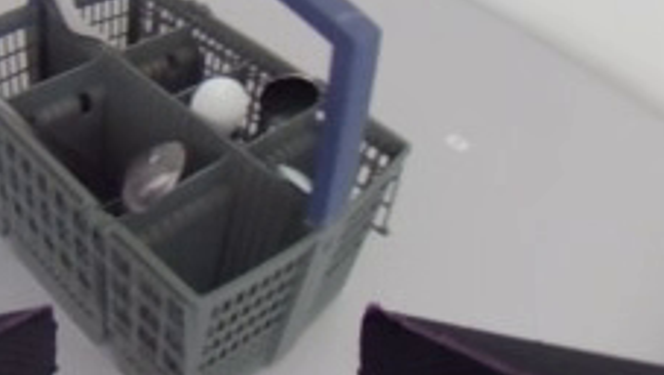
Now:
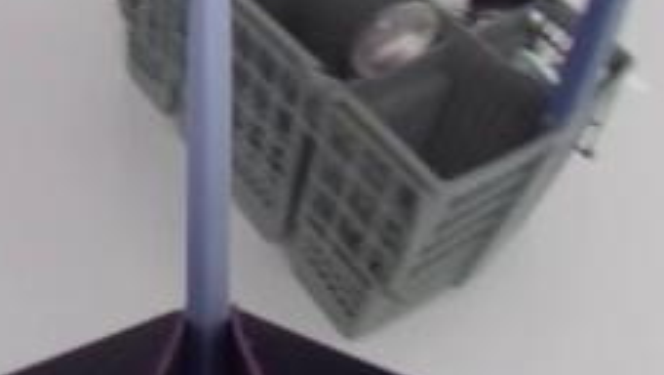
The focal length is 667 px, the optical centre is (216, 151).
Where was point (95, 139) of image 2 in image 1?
out of view
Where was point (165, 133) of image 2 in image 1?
[3, 253]
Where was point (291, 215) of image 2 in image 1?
[104, 322]
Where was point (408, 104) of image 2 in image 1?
[193, 216]
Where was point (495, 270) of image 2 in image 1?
[313, 346]
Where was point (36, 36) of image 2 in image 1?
out of view
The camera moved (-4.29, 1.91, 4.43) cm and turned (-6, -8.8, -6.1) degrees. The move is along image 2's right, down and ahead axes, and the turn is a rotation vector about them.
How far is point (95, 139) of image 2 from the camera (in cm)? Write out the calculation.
Same point in image 1: out of view, so can't triangulate
Depth by eye ≈ 35.7 cm
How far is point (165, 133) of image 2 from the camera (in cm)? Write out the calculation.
Same point in image 1: (3, 253)
Lens distortion: too large to triangulate
Depth by eye ≈ 36.5 cm
